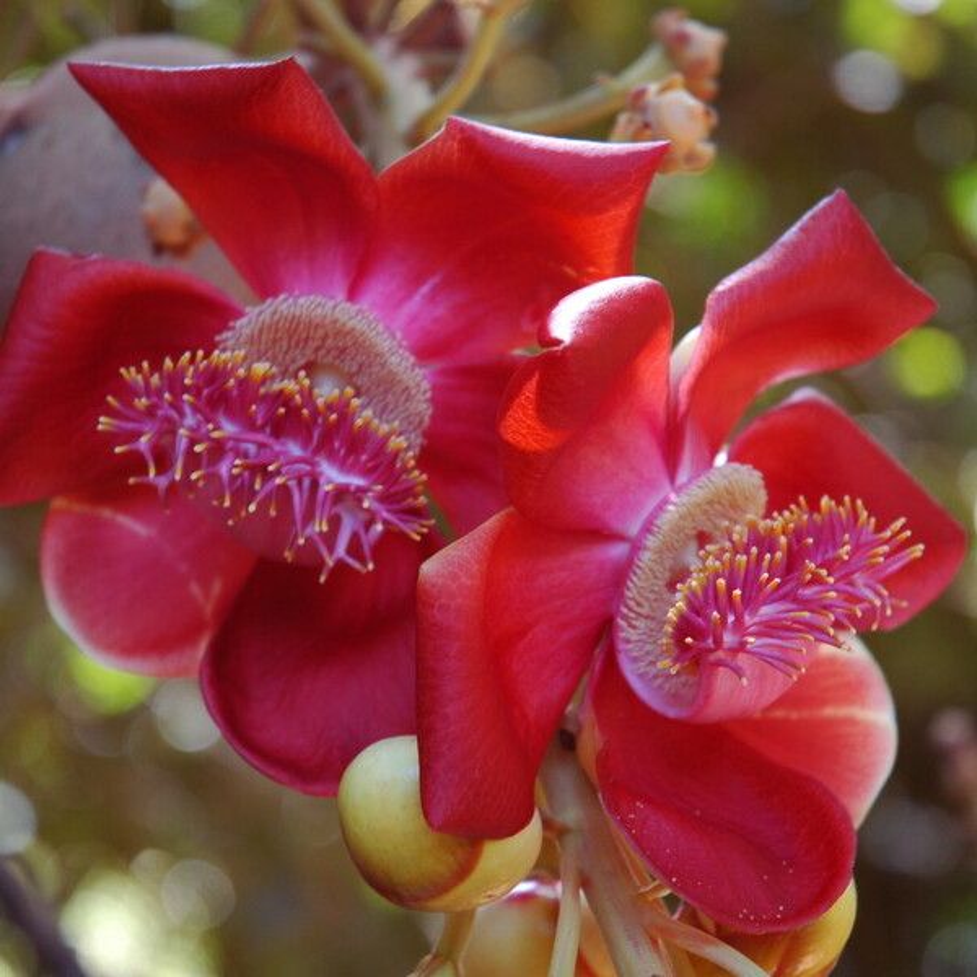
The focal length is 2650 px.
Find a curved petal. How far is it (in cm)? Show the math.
Position in the image: (502, 663)
Edges: (456, 832), (541, 530)
Size in the image = sqrt((541 - 456)^2 + (832 - 530)^2) = 314 px
Physical size ≈ 4.0 cm
Depth = focal length * physical size / size in the image = 2650 * 4.0 / 314 = 33.8 cm
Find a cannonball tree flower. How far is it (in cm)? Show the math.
Position in the image: (692, 583)
Edges: (634, 844), (829, 199)
Size in the image = sqrt((829 - 634)^2 + (844 - 199)^2) = 674 px
Physical size ≈ 9.1 cm
Depth = focal length * physical size / size in the image = 2650 * 9.1 / 674 = 35.8 cm
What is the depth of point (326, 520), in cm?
35.8
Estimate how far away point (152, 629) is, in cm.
39.5
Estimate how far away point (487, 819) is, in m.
0.322
